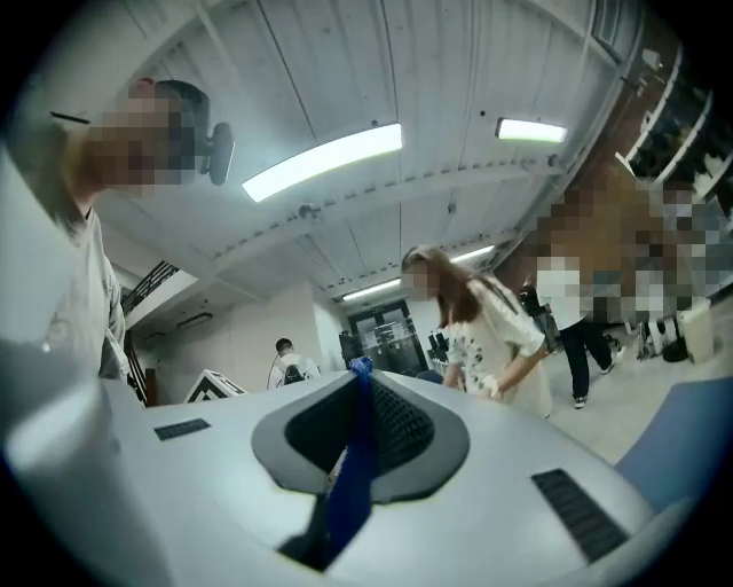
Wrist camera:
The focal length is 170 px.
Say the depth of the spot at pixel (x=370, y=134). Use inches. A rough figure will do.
36

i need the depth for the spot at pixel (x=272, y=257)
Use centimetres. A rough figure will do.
232

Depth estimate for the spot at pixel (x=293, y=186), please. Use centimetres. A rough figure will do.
150

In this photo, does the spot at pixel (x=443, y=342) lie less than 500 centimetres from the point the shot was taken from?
yes

